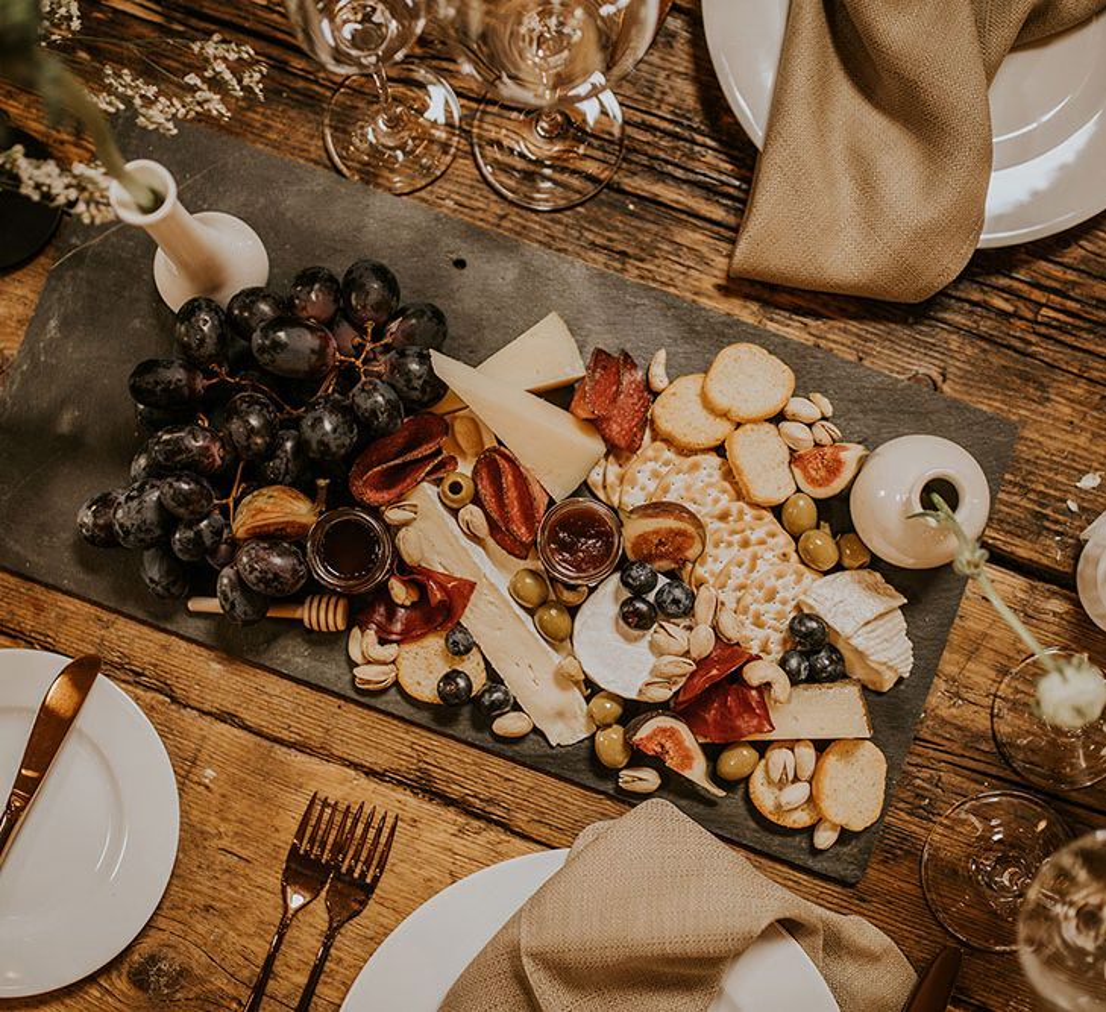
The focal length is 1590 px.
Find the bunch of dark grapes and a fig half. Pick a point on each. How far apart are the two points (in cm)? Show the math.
Bunch of dark grapes: at (263, 424), depth ≈ 74.0 cm
Fig half: at (672, 747), depth ≈ 75.6 cm
Difference across the image ≈ 24.5 cm
Depth difference = 75.6 - 74.0 = 1.6 cm
Total distance = √(difference across the image² + depth difference²) = √(24.5² + 1.6²) = 24.6 cm
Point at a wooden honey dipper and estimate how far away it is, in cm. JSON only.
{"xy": [304, 610], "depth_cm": 77.3}
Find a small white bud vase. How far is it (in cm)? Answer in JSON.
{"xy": [191, 243], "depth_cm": 74.6}
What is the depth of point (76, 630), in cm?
80.2
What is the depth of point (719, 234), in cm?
81.2
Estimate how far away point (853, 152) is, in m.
0.775
